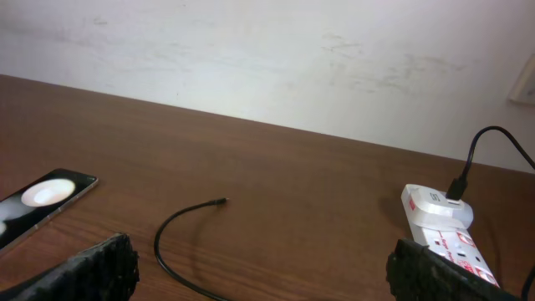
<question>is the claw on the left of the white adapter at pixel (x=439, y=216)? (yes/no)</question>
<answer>Yes.</answer>
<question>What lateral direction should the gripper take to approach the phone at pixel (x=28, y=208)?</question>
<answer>Left.</answer>
